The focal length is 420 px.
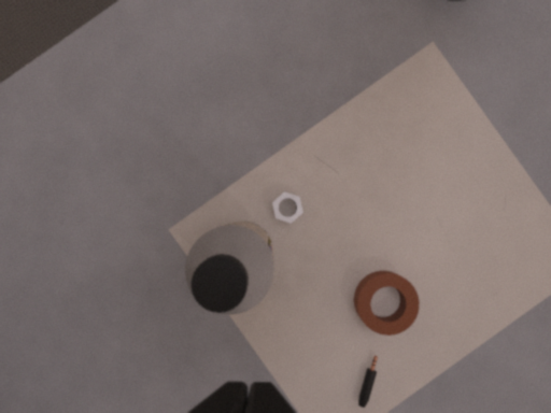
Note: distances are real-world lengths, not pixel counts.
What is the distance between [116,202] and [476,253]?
1.128 feet

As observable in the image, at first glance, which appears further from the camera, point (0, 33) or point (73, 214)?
point (0, 33)

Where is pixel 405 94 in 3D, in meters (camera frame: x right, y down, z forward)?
(0.123, -0.107, 0.401)

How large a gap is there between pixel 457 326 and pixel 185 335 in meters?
0.258

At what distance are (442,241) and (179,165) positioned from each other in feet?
0.854

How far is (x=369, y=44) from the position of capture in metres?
0.401

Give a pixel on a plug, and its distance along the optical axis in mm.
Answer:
[367, 384], 390 mm

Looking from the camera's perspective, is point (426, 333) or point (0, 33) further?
point (0, 33)

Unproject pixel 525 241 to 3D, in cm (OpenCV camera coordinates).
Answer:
(23.8, 3.3, 40.1)

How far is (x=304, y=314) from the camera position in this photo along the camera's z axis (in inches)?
15.71

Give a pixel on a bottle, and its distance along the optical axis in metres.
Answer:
[227, 272], 0.225 metres

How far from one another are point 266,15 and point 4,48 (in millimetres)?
1195

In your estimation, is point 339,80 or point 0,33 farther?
point 0,33

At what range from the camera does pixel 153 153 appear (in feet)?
1.311

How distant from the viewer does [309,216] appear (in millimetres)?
400

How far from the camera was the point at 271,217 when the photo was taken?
1.310ft

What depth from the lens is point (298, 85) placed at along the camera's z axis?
1.315ft

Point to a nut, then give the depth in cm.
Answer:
[295, 200], 38.6 cm

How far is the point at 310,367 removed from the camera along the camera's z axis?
0.399m

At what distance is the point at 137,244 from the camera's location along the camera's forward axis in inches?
15.70
